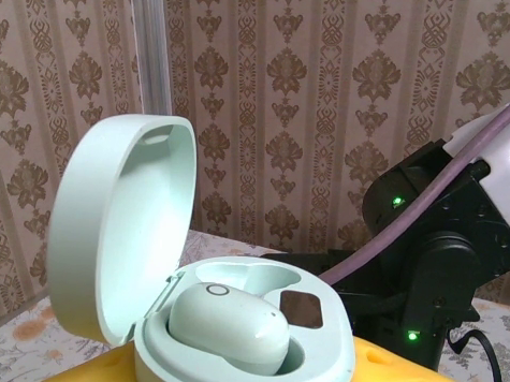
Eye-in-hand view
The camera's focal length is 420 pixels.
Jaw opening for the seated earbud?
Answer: 1 centimeter
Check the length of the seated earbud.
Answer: 2 centimeters
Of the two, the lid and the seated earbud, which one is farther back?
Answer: the lid
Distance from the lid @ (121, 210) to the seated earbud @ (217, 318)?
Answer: 4 centimeters
